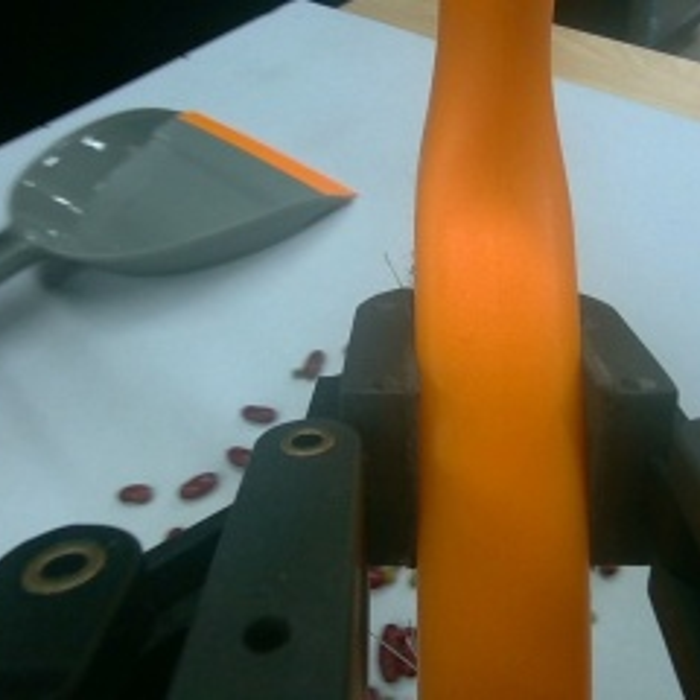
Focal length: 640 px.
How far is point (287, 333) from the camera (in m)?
0.304
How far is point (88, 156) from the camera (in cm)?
39.8
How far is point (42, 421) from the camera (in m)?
0.288
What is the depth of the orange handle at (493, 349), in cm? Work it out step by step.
Actual size ≈ 1.8 cm
Edge pixels: (419, 350), (579, 349)
Size in pixels = √((579 - 419)² + (350 - 349)²) = 160 px
Depth = focal length · actual size / size in pixels = 640 · 1.8 / 160 = 7.2 cm
